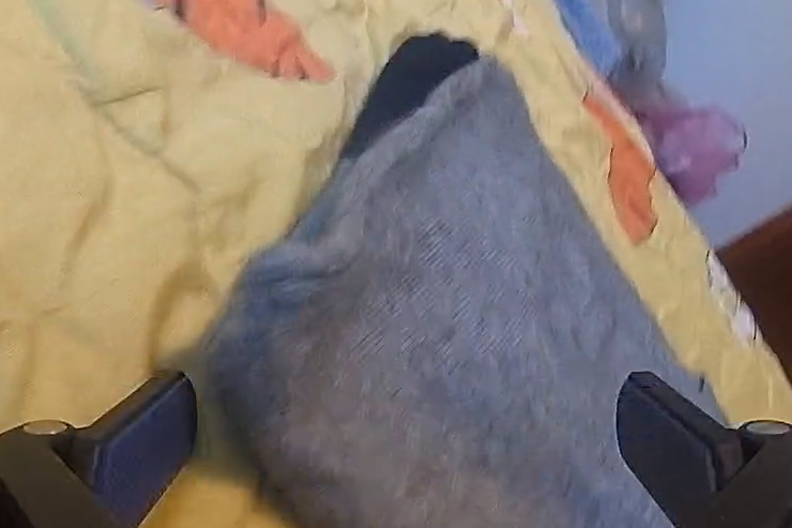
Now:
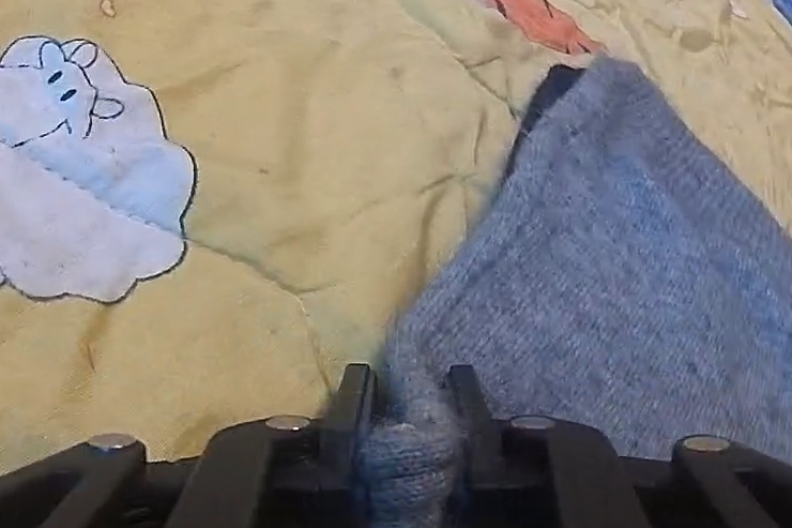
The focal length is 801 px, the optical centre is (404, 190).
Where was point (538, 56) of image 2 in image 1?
[230, 80]
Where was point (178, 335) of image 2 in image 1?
out of view
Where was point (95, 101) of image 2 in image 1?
out of view
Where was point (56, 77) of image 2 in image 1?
out of view
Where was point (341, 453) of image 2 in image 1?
on the gripper
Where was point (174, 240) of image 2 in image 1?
out of view
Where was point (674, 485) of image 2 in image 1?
on the gripper
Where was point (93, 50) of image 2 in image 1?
out of view
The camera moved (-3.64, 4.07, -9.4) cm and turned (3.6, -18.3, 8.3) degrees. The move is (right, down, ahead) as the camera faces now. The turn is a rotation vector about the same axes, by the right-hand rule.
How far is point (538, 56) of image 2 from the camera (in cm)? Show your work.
Match in image 1: (230, 80)
Lens distortion: small
With the camera's turn undone = (230, 80) rotated by (-3.6, 18.3, -8.3) degrees = (478, 140)
Shift in y = 140 − 56 = 84 px
Pixels from centre = 140 − 190 = -50 px
Depth = (focal length × move down − pixels from centre × move ahead) / shift = (801 × 4.07 − (-50) × (-9.4)) / 84 = (3260.07 − 470) / 84 = 2790.07 / 84 = 33.2 cm
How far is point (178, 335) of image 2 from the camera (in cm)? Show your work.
Match in image 1: out of view, so can't triangulate
Depth by eye ≈ 15.0 cm
